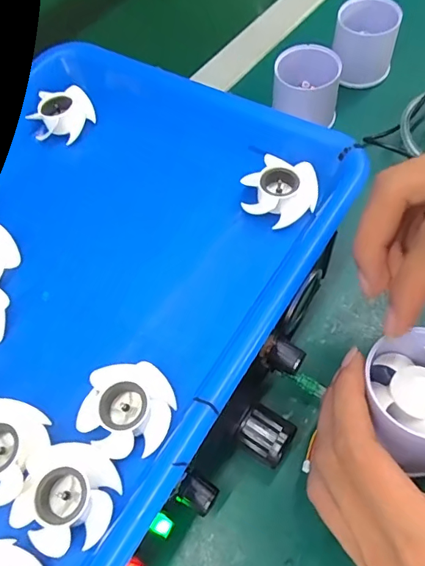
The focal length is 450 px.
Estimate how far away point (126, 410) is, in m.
0.209
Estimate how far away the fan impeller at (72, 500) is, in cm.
19.9
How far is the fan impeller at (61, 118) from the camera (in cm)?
32.1
